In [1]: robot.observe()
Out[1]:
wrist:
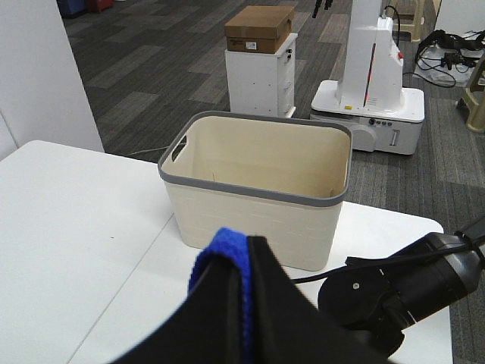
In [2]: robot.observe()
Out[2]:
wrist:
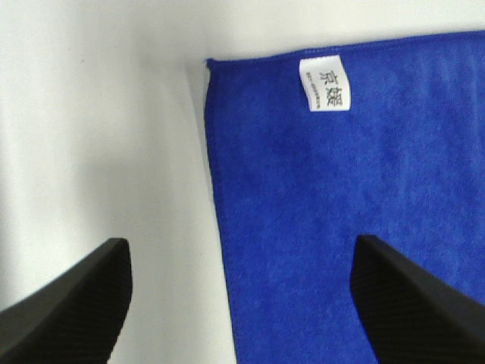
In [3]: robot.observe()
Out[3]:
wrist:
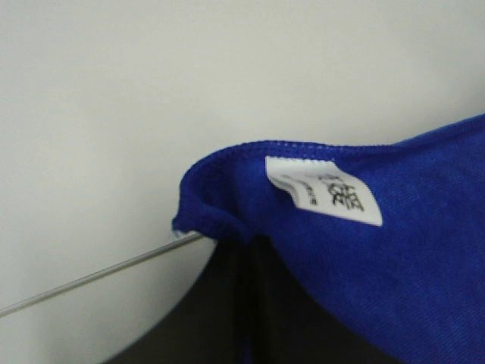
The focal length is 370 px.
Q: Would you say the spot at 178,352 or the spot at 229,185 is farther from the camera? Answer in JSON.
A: {"answer": "spot at 229,185"}
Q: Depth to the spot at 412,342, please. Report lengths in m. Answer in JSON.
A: {"answer_m": 0.15}
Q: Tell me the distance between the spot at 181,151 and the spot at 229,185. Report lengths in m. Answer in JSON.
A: {"answer_m": 0.08}
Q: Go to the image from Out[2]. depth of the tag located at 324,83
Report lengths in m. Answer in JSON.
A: {"answer_m": 0.21}
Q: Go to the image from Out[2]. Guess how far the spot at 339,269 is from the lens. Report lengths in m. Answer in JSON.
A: {"answer_m": 0.24}
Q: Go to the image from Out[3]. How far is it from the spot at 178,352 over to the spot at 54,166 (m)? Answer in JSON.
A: {"answer_m": 0.20}
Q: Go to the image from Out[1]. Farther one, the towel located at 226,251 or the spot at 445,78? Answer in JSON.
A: {"answer": "spot at 445,78"}
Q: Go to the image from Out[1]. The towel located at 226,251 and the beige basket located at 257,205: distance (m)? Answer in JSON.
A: {"answer_m": 0.56}
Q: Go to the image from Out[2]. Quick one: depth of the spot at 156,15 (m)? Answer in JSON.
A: {"answer_m": 0.20}
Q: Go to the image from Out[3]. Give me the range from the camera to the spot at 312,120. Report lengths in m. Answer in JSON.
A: {"answer_m": 0.26}
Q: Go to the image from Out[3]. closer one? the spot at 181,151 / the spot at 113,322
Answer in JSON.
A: {"answer": "spot at 113,322"}
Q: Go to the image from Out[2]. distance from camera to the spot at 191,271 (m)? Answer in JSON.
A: {"answer_m": 0.22}
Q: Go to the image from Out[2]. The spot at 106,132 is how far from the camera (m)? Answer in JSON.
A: {"answer_m": 0.20}
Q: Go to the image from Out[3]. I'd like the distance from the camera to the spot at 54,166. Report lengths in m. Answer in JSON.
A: {"answer_m": 0.23}
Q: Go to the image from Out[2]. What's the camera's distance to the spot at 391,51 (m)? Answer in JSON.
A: {"answer_m": 0.24}
